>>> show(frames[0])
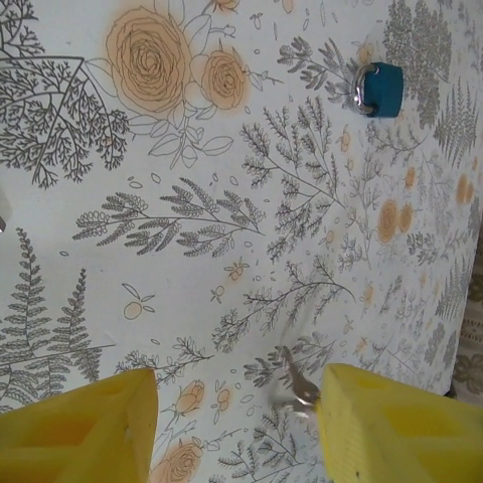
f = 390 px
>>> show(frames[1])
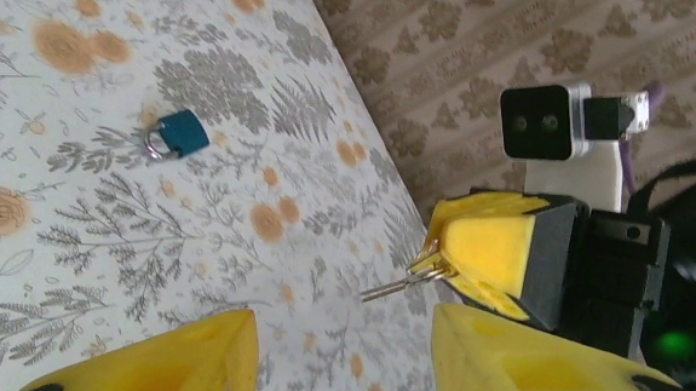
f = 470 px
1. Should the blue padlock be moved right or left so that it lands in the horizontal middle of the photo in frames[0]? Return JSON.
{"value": "left"}
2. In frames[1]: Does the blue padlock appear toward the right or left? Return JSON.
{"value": "left"}
